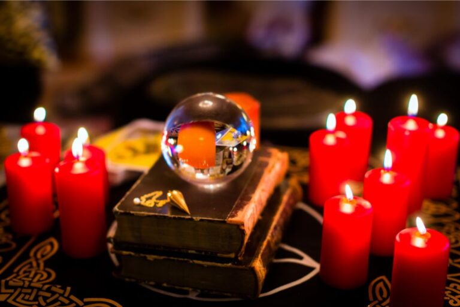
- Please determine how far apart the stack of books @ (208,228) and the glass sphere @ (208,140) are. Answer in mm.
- 90 mm.
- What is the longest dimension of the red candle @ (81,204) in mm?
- 124 mm.
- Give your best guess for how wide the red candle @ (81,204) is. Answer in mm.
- 46 mm.
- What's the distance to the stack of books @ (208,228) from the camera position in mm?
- 870 mm.
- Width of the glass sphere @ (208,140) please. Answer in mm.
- 94 mm.
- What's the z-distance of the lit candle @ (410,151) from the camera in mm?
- 1000 mm.
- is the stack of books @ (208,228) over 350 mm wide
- No.
